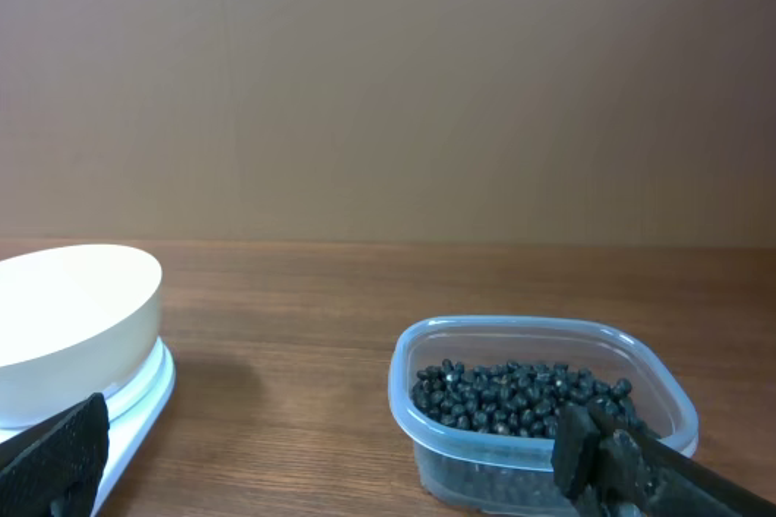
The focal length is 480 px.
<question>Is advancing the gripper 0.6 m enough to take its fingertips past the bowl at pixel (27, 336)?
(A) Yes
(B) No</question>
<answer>(A)</answer>
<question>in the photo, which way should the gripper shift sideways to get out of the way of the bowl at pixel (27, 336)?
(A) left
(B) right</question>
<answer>(B)</answer>
